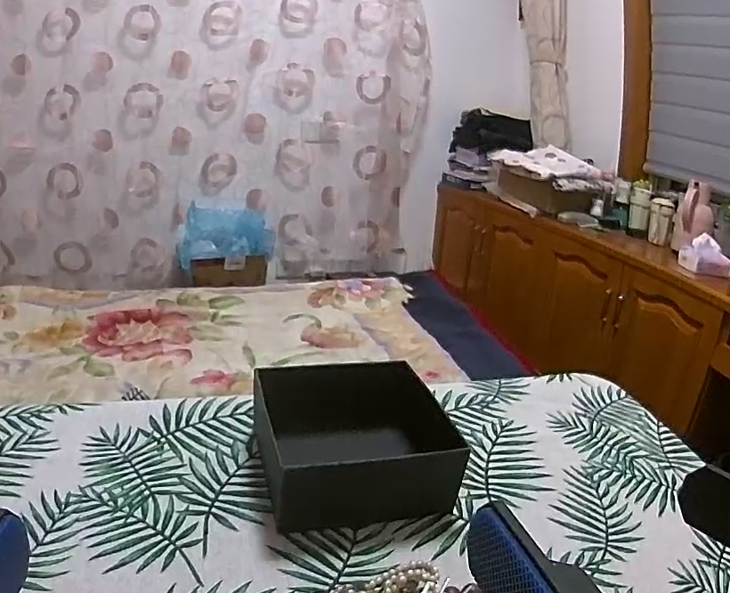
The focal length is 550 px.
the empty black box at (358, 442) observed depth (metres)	0.43
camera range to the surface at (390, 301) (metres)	1.59
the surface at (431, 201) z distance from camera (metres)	2.55
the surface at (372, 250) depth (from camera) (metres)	2.38
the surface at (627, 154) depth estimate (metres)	1.95
